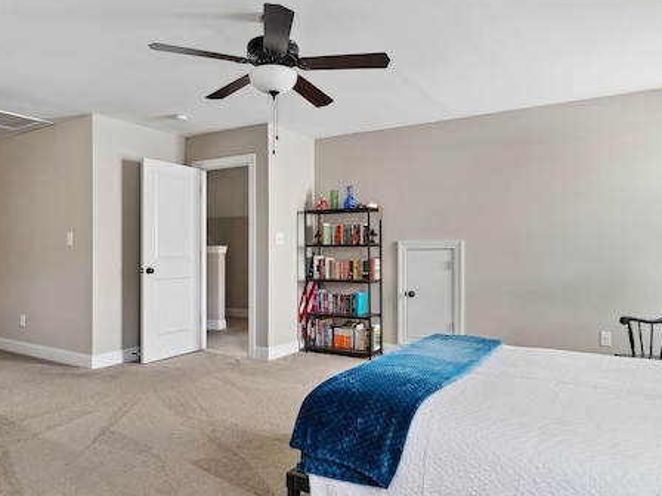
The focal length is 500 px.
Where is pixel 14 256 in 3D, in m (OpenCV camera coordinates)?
(-3.23, 0.08, 5.15)

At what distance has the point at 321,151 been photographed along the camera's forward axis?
545cm

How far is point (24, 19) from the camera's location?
271 cm

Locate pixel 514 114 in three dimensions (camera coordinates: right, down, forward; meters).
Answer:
(1.62, -1.18, 4.38)

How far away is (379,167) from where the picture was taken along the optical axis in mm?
5083

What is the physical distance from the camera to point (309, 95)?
2.91m

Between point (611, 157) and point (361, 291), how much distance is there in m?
2.57

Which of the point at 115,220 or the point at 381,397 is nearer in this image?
the point at 381,397

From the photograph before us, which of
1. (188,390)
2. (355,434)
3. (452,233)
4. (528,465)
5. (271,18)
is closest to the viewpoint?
(528,465)

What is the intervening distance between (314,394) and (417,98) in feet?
9.82

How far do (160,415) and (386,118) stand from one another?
10.4 ft

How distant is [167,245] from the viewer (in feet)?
16.2

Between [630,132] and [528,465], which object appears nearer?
[528,465]

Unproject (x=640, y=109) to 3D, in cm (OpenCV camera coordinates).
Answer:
(242, -108, 388)

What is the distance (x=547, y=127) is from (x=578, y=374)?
2882 mm

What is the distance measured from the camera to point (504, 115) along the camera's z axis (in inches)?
174

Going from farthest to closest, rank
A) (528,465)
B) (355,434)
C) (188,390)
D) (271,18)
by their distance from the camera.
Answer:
1. (188,390)
2. (271,18)
3. (355,434)
4. (528,465)

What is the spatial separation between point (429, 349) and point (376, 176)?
2978 millimetres

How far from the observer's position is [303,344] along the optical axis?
5.24m

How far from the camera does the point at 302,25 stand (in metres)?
2.77

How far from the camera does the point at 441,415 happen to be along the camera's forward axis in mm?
1531

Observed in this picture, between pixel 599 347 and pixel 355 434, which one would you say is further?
pixel 599 347

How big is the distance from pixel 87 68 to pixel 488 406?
10.8ft
